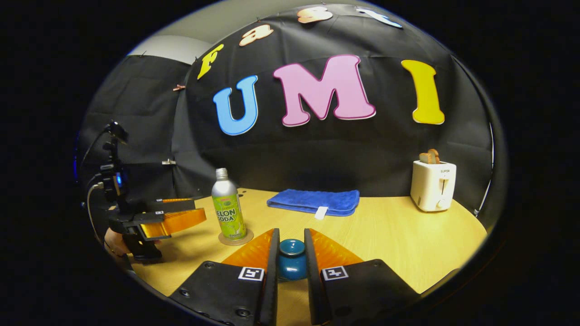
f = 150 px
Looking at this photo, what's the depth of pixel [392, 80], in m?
0.332 m

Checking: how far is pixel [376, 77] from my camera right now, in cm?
36.0 cm

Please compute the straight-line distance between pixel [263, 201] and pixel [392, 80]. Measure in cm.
78.6 cm

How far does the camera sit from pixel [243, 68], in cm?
61.9 cm

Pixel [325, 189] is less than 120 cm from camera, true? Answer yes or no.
yes

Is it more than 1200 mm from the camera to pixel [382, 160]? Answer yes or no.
no

